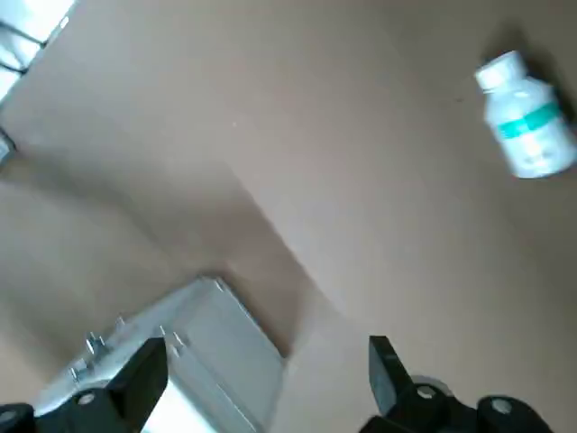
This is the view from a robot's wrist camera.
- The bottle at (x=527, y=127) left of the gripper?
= no
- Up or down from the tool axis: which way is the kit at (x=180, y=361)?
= down
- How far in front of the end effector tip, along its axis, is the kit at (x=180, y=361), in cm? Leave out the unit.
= 14.2
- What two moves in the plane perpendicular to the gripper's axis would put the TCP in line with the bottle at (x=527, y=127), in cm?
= right 19.8, then up 11.2
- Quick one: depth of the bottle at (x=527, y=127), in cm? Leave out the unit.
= 27.7
